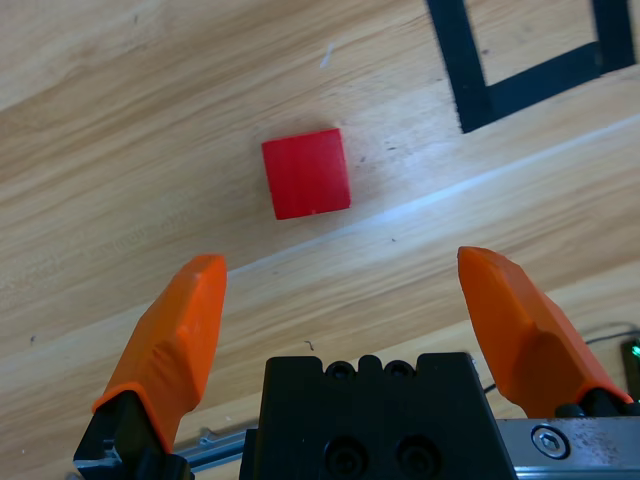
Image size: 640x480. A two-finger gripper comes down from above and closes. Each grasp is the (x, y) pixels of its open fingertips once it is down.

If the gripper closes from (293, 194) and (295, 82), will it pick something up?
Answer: No

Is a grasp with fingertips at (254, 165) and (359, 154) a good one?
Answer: Yes

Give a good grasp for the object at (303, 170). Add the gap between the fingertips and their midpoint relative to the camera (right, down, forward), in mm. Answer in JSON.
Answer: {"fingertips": [[255, 177], [362, 161]], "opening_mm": 62, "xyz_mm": [-6, -42, 224]}

